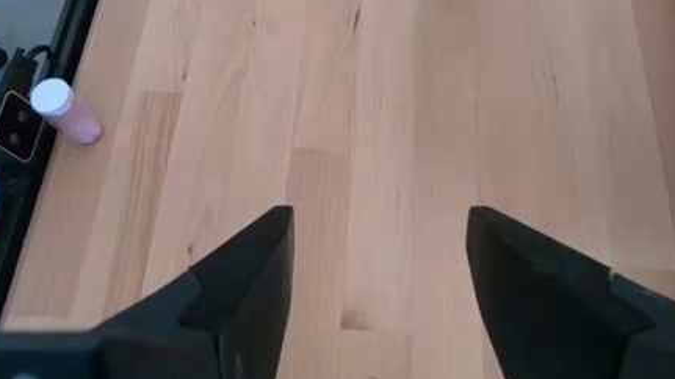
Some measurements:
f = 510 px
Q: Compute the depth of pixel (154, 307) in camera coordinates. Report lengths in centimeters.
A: 6.5 cm.
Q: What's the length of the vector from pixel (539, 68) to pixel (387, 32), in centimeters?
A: 12.9 cm.
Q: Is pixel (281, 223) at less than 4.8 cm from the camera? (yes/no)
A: No.
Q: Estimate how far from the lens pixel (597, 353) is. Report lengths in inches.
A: 2.6 in.
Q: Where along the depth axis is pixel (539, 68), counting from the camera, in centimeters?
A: 41.2 cm.
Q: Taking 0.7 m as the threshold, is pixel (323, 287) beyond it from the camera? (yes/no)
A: No.
